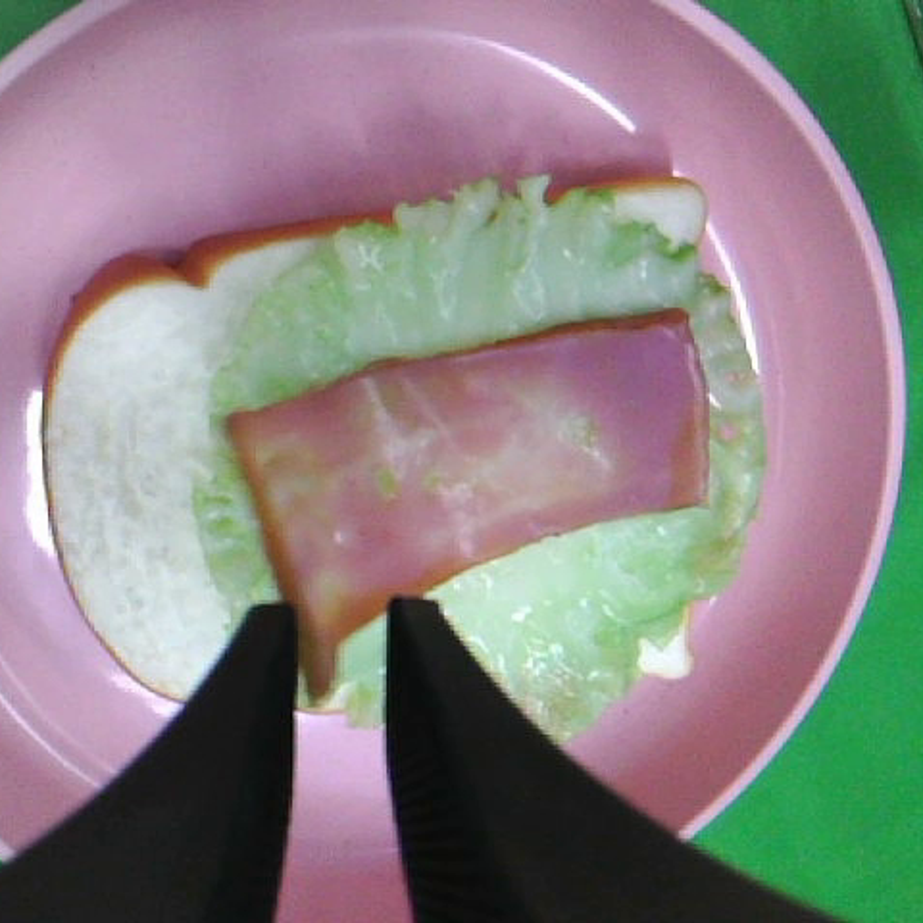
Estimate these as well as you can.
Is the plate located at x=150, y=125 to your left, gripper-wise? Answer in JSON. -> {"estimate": true}
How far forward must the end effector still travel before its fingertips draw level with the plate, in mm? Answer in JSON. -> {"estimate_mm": 82}
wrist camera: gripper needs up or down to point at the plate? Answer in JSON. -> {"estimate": "up"}
